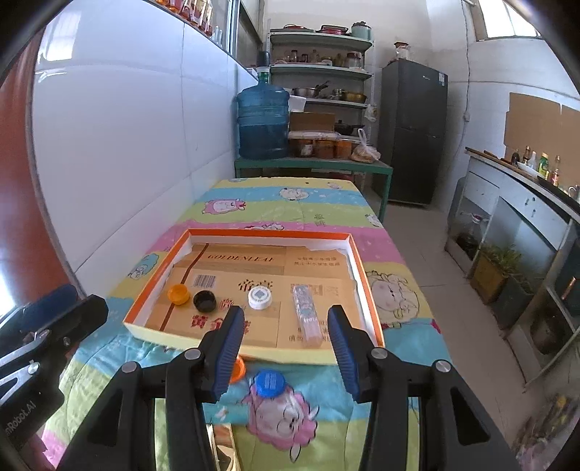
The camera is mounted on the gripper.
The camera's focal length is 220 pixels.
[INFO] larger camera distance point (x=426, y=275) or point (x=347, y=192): Point (x=426, y=275).
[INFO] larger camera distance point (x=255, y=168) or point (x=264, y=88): Point (x=255, y=168).
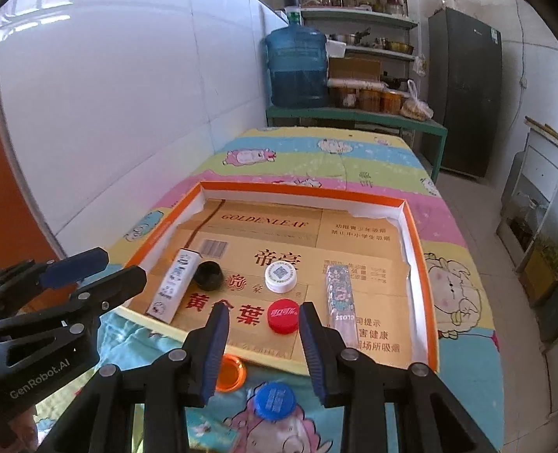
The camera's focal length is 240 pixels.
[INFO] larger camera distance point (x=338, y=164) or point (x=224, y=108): Point (x=224, y=108).
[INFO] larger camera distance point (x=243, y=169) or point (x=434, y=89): Point (x=434, y=89).
